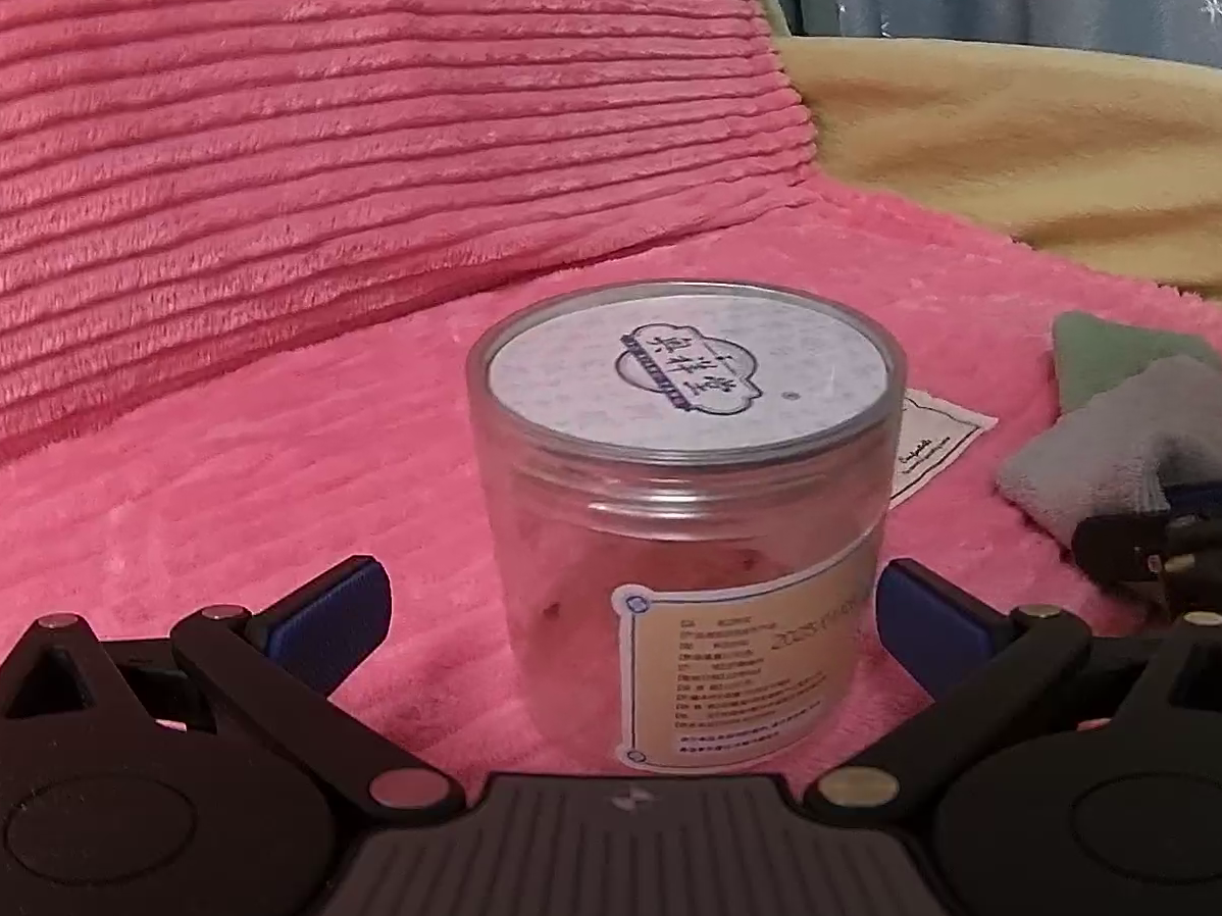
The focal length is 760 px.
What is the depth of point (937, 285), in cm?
39.1
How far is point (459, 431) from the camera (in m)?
0.27
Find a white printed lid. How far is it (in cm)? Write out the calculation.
Location: (655, 368)
Opposite edges: (487, 371), (901, 371)
Apparent size = 901 − 487 = 414 px
True size ≈ 7.2 cm
Depth = focal length × true size / apparent size = 760 × 7.2 / 414 = 13.2 cm
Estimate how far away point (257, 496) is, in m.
0.24
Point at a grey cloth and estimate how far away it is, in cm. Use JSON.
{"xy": [1176, 423], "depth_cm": 17.3}
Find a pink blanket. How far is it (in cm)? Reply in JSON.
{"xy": [207, 59], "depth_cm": 29.5}
